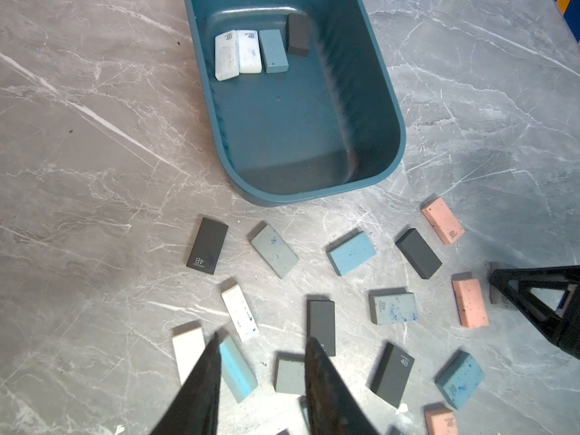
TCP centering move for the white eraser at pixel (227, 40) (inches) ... 1.5 left and 4.9 up
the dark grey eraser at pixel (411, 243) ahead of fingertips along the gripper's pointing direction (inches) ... 6.0
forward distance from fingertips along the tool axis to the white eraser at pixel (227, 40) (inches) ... 9.6
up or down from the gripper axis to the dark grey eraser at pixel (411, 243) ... down
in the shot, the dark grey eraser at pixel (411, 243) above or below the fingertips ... above
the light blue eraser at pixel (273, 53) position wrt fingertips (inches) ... 0.4 right, 4.5 up and 9.9 forward
